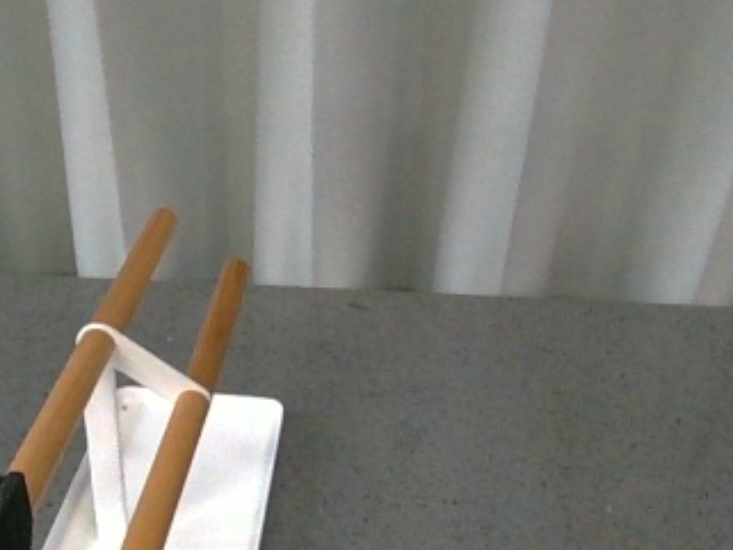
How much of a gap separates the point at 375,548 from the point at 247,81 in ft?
1.093

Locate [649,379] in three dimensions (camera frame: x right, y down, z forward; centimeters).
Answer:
(19.2, 7.2, 62.8)

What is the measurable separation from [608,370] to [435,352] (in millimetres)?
119

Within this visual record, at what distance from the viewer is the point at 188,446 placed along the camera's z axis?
35.3 centimetres

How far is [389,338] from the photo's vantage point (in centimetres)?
65.3

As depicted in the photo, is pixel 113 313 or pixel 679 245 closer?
pixel 113 313

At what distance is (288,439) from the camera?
54.4 centimetres

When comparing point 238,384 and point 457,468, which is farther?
point 238,384

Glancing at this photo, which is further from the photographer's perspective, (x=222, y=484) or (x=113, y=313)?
(x=222, y=484)

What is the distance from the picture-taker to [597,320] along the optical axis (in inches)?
27.45

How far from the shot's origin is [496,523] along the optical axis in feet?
1.617

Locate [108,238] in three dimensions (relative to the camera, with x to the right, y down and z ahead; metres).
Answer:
(-0.196, -0.027, 0.683)

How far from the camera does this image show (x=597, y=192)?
69.8 cm

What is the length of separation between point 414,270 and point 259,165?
151 millimetres

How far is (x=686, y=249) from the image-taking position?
0.701m

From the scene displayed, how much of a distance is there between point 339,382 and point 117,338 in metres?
0.246

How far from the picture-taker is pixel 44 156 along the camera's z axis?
67.8 cm
